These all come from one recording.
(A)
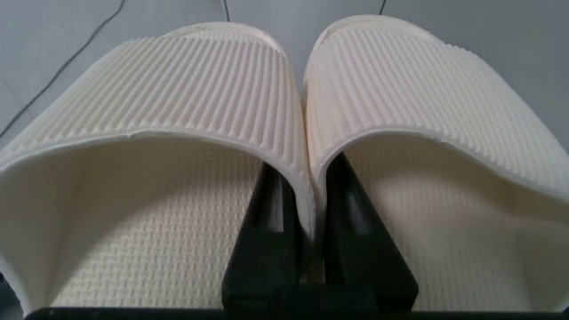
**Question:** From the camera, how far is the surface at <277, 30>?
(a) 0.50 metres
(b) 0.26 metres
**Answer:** (a)

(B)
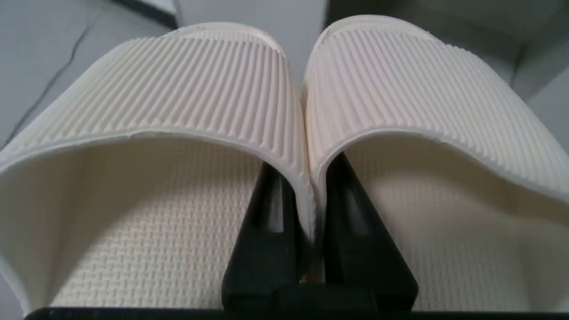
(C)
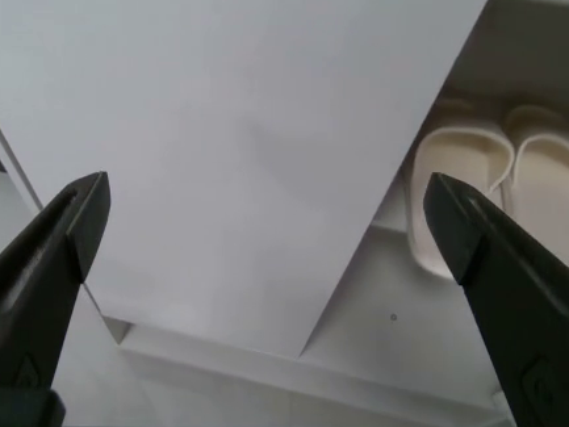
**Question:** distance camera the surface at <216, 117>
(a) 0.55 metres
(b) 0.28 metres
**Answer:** (b)

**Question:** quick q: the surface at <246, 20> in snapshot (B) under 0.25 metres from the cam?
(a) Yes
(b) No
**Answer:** (b)

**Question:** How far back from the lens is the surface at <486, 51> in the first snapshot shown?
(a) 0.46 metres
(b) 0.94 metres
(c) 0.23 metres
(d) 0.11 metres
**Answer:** (a)

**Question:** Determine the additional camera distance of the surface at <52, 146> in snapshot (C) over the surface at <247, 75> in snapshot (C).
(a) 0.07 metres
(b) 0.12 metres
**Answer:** (a)

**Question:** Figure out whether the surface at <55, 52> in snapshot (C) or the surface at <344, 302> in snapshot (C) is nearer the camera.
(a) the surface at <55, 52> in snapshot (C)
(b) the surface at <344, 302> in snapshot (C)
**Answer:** (a)

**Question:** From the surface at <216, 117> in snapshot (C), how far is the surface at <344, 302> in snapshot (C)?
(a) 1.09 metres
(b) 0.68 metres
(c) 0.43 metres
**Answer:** (c)

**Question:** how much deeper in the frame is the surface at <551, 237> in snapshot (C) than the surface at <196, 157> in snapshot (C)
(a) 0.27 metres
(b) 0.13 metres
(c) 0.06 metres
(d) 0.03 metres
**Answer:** (b)

